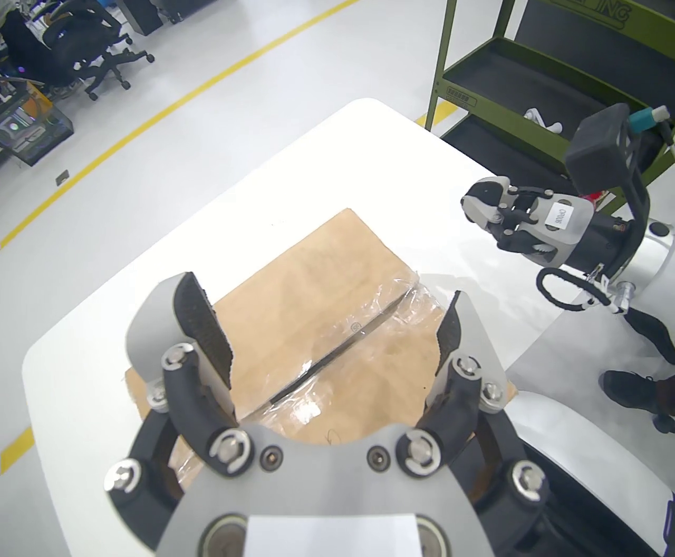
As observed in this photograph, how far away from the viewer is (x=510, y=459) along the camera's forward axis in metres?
0.07

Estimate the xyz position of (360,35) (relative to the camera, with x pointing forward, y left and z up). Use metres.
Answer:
(1.775, -0.242, 1.833)

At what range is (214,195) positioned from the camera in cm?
138.6

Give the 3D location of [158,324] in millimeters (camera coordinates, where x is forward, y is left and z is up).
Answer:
(89, 62, -16)

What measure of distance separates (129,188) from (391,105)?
1.68 m

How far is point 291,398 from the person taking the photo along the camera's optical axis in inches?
9.12

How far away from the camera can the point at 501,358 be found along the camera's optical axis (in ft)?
1.17

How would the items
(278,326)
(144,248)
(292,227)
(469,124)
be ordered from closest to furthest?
(278,326)
(292,227)
(469,124)
(144,248)

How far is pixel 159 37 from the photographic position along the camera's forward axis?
225.6cm

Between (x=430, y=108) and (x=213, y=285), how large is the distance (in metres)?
0.97

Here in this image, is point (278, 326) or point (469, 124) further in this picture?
point (469, 124)

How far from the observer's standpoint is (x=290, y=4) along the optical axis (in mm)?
2114

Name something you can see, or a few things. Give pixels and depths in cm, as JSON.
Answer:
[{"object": "box", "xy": [302, 295], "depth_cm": 26.2}]

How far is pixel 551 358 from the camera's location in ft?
2.83

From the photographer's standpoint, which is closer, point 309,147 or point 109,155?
point 309,147

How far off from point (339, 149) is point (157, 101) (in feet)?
6.98

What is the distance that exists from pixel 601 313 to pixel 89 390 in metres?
1.56

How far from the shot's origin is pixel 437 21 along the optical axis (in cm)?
172.7
